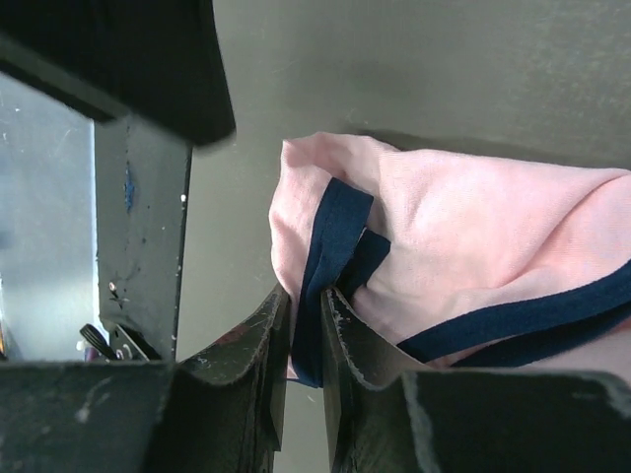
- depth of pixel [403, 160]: 122 millimetres
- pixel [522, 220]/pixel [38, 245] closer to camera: pixel [522, 220]
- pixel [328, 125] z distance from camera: 149 millimetres
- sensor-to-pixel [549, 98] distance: 100 millimetres
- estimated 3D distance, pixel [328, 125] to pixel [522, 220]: 79 millimetres
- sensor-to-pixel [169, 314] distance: 263 millimetres
